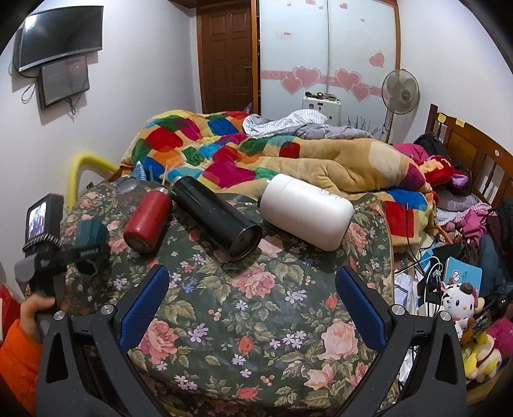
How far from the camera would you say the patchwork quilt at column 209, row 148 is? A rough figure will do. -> Somewhere near 841 millimetres.
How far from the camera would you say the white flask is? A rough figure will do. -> Somewhere near 266 millimetres.
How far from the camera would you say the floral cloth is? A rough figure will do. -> Somewhere near 208 millimetres.
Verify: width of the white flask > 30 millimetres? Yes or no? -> yes
